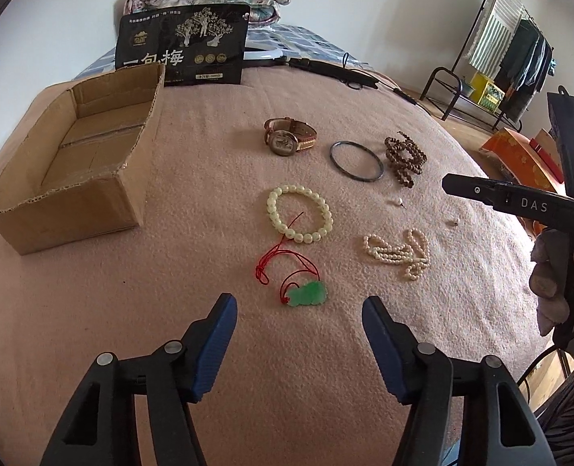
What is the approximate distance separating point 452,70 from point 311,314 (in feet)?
6.858

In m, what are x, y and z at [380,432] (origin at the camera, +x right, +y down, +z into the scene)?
(0.063, 0.138, 0.120)

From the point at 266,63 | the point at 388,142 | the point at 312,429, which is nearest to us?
the point at 312,429

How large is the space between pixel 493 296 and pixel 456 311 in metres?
0.074

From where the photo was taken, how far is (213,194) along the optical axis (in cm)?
21.3

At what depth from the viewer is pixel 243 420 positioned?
117 mm

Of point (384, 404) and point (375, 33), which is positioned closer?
point (384, 404)

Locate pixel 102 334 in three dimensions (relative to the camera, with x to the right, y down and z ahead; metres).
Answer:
(-0.130, 0.070, 0.127)

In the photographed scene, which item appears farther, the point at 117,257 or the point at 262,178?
the point at 262,178

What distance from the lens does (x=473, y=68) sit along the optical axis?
4.222ft

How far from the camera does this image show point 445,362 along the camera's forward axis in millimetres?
60

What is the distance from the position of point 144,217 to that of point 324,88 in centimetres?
41.0

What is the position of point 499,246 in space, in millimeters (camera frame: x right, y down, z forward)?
(301, 18, 255)

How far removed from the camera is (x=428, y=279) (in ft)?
0.659

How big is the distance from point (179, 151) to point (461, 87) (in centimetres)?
197.5

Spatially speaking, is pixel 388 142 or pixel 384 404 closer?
pixel 384 404

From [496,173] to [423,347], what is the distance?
71.64 inches

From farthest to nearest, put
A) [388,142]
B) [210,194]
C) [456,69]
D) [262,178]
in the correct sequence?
1. [456,69]
2. [388,142]
3. [262,178]
4. [210,194]

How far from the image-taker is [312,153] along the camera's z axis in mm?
274

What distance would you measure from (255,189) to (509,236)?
0.385m

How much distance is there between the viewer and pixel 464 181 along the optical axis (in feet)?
0.535

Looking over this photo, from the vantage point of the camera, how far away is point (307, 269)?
0.610 ft

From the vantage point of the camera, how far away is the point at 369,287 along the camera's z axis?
18.7cm
